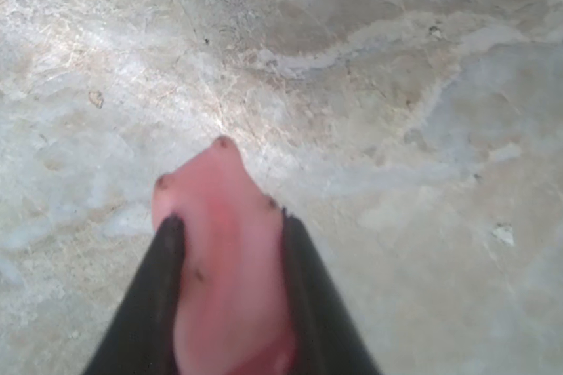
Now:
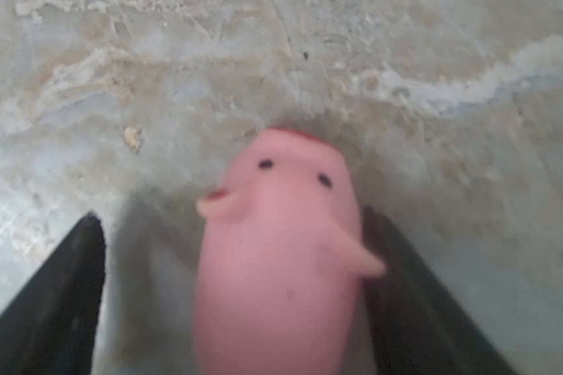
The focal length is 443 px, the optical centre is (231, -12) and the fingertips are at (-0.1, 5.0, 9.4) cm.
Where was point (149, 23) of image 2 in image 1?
[93, 23]
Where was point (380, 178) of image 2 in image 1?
[256, 115]
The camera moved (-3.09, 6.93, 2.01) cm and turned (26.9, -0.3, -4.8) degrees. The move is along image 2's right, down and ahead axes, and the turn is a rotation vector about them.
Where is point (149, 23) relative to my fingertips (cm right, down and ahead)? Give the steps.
In image 1: (93, 23)
Lens distortion: small
Corrected for the turn = (93, 23) rotated by (-26.9, 0.3, 4.8) degrees = (61, 243)
Disparity in y = 243 - 23 = 220 px
Pixels from centre = 243 - (-12) = 255 px
Depth = (focal length * move down - pixels from centre * move ahead) / disparity = (443 * 6.93 - 255 * 2.01) / 220 = (3069.99 - 512.55) / 220 = 2557.44 / 220 = 11.6 cm
Right of the camera = (x - centre x) * depth / focal length = (149 - 231) * 11.6 / 443 = -2.1 cm
Down from the camera = (y - centre y) * depth / focal length = (23 - (-12)) * 11.6 / 443 = 0.9 cm
From the fingertips = (right, down, depth) - fingertips = (-2.1, 0.9, 11.6) - (-0.1, 5.0, 9.4) = (-2.0, -4.1, 2.2) cm
Between the fingers? no
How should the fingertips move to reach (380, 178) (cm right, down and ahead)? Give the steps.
In image 1: (256, 115)
Lens distortion: small
Corrected for the turn = (256, 115) rotated by (-26.9, 0.3, 4.8) degrees = (242, 402)
Disparity in y = 402 - 178 = 224 px
Pixels from centre = 402 - (-12) = 414 px
Depth = (focal length * move down - pixels from centre * move ahead) / disparity = (443 * 6.93 - 414 * 2.01) / 224 = (3069.99 - 832.14) / 224 = 2237.85 / 224 = 10.0 cm
Right of the camera: about 3.4 cm
Down from the camera: about 4.0 cm
From the fingertips = (right, down, depth) - fingertips = (3.4, 4.0, 10.0) - (-0.1, 5.0, 9.4) = (3.5, -1.0, 0.6) cm
Between the fingers? maybe
